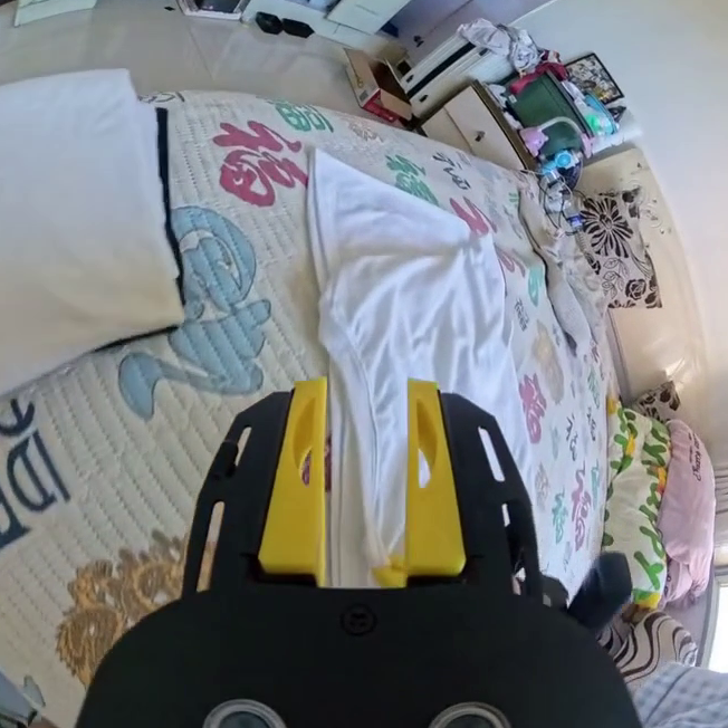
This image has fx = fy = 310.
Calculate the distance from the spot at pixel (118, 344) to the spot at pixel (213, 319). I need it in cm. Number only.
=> 7.5
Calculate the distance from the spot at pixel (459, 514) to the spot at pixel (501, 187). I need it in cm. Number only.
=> 103.0
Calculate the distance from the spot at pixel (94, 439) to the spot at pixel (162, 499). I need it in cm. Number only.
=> 6.0
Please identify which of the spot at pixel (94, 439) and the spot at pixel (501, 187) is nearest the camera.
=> spot at pixel (94, 439)
